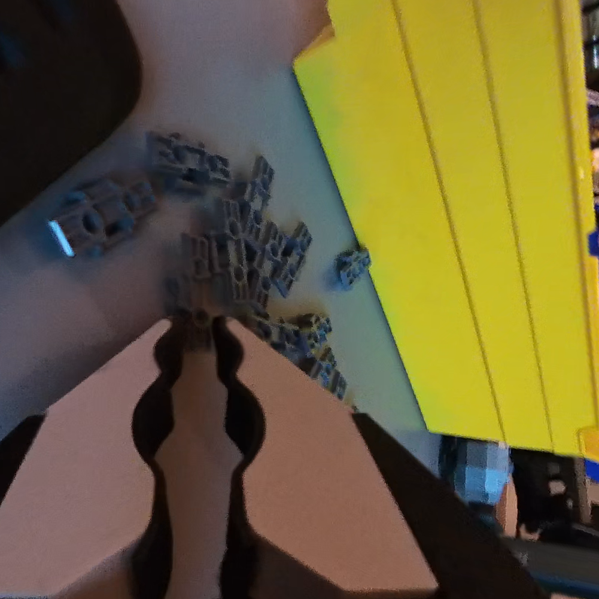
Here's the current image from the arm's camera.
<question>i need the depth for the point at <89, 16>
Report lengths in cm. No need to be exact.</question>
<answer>Around 11 centimeters</answer>
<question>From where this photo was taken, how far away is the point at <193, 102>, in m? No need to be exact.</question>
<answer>Around 0.18 meters</answer>
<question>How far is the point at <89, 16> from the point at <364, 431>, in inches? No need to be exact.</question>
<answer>Around 4 inches</answer>
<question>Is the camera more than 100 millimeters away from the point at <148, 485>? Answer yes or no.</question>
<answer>No</answer>
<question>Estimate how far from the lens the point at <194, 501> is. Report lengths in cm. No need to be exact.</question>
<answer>Around 15 centimeters</answer>
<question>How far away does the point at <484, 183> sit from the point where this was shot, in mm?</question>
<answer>Around 242 millimeters</answer>
